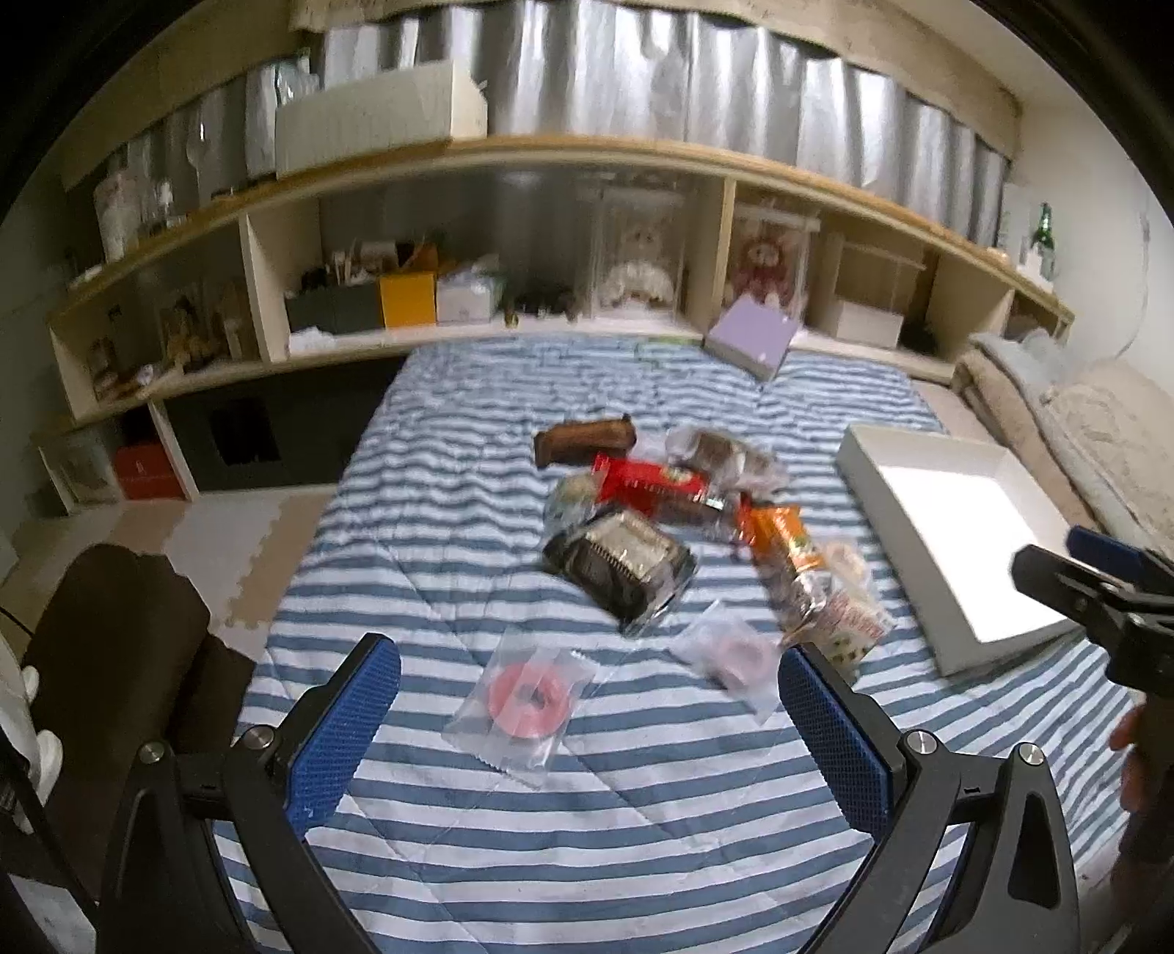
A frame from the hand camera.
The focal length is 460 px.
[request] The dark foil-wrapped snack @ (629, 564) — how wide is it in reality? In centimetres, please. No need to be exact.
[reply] 7 centimetres
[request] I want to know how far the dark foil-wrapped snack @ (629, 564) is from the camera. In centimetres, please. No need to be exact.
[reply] 27 centimetres
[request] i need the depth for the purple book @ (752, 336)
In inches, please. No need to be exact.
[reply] 22 inches
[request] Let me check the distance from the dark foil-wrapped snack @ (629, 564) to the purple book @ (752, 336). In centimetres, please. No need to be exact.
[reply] 43 centimetres
